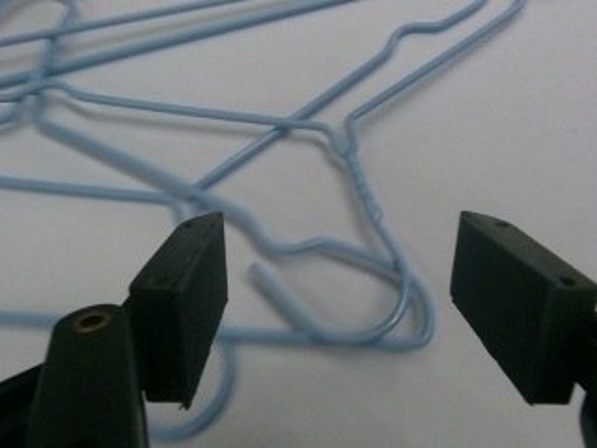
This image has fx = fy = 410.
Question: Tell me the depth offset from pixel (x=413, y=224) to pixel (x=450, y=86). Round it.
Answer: 1 inch

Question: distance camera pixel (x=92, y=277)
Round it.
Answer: 7 inches

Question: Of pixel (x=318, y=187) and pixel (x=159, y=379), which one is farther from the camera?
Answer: Pixel (x=318, y=187)

